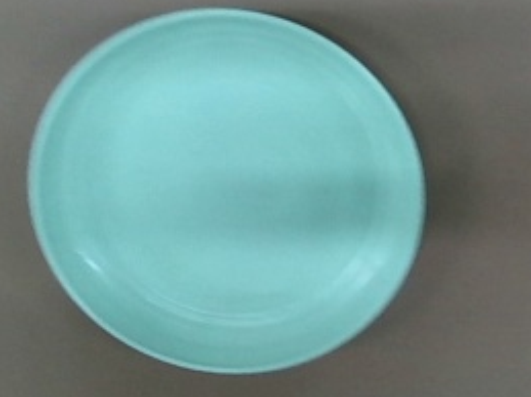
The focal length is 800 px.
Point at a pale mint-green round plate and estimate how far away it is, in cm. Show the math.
Position in the image: (226, 179)
Endpoints: (29, 190), (423, 190)
Size in the image = 423 - 29 = 394 px
True size ≈ 19.9 cm
Distance = focal length × true size / size in the image = 800 × 19.9 / 394 = 40.4 cm
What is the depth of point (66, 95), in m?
0.387
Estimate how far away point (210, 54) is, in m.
0.401
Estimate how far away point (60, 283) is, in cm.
44.0
